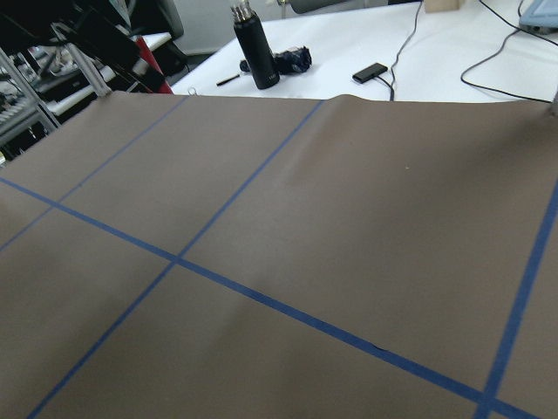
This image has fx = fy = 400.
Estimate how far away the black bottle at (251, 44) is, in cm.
86.2
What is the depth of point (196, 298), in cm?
46.7
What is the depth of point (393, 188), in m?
0.477
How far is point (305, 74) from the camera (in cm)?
88.1
